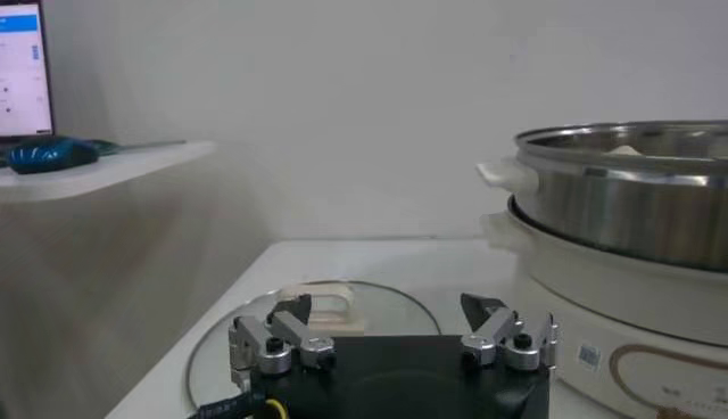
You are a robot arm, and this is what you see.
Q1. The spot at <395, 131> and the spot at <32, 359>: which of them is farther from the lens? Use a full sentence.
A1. Comparing how far the spot at <395, 131> and the spot at <32, 359> are from the camera, the farther is the spot at <32, 359>.

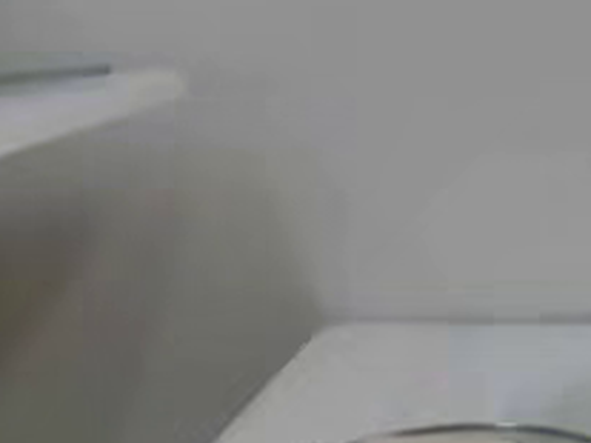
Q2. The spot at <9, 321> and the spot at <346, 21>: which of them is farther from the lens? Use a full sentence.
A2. Comparing how far the spot at <9, 321> and the spot at <346, 21> are from the camera, the farther is the spot at <9, 321>.

